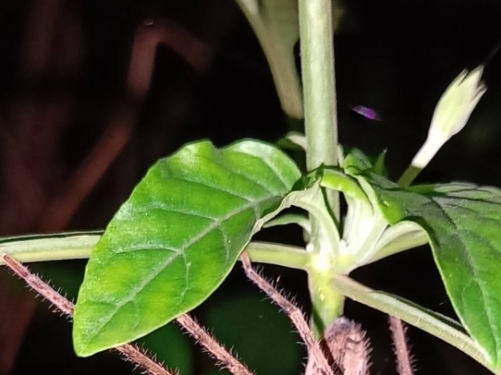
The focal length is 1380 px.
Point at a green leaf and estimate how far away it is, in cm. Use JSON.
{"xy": [177, 239], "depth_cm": 18.4}
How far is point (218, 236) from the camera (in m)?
0.185
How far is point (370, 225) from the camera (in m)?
0.201
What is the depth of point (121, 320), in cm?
18.0
